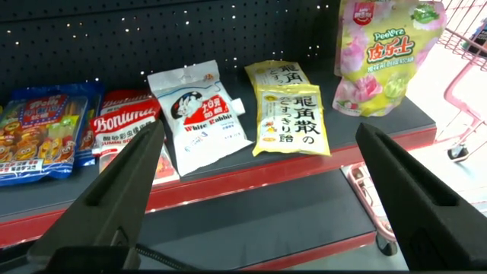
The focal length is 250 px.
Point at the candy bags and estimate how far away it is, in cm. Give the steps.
Location: (293, 114)
Edge pixels: (257, 120), (323, 119)
Size in the image = sqrt((323 - 257)**2 + (120 - 119)**2) = 66 px
Actual size ~ 12.3 cm
Depth = focal length * actual size / size in the image = 250 * 12.3 / 66 = 46.6 cm
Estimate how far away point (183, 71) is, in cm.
49.7
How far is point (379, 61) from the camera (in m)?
0.443
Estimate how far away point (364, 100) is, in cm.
47.8
